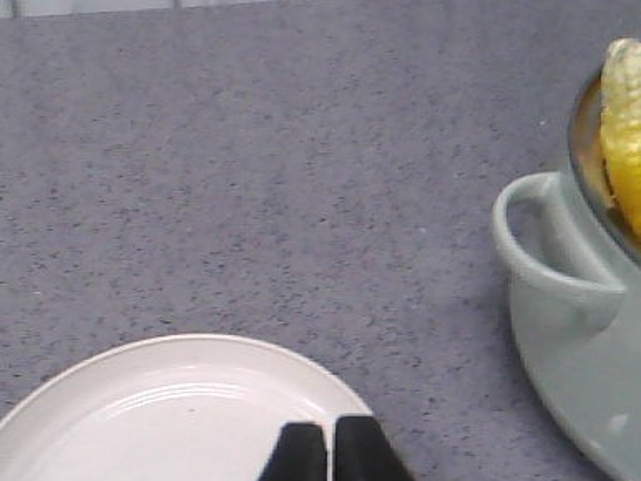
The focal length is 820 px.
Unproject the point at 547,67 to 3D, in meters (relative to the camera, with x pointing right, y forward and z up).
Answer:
(0.175, 0.642, 0.134)

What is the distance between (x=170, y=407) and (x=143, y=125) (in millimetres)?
244

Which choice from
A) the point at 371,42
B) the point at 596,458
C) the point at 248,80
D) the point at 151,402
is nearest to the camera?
the point at 596,458

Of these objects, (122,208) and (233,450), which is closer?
(233,450)

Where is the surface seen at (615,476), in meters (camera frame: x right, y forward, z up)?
(0.130, 0.361, -0.104)

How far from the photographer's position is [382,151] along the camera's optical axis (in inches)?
22.13

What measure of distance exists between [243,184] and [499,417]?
22.2 centimetres

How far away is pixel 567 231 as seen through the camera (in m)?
0.342

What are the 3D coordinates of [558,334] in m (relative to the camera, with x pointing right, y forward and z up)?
(0.105, 0.361, -0.041)

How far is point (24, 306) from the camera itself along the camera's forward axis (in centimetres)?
45.3

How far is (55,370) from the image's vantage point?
0.423m

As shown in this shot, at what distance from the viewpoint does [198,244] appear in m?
0.492

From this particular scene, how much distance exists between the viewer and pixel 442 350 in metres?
0.441

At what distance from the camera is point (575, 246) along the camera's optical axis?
33.6cm

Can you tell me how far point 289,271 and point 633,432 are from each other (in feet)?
0.698

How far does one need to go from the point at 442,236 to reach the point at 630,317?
19.6 centimetres

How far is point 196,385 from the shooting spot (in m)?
0.403

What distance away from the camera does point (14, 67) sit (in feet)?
2.021

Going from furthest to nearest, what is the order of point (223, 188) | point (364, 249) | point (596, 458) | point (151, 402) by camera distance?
point (223, 188) → point (364, 249) → point (151, 402) → point (596, 458)

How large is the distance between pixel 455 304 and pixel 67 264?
0.224m

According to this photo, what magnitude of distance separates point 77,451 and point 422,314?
196 mm

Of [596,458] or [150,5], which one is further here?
[150,5]

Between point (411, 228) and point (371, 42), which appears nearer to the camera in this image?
point (411, 228)
